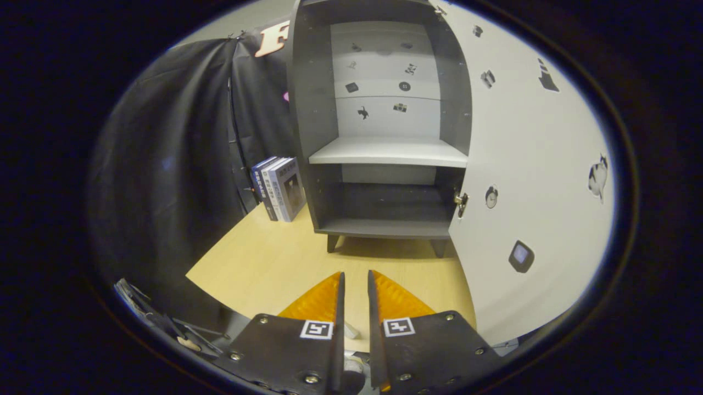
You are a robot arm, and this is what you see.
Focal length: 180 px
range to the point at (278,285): 0.428 m
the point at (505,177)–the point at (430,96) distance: 0.431 m
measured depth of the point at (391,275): 0.437 m
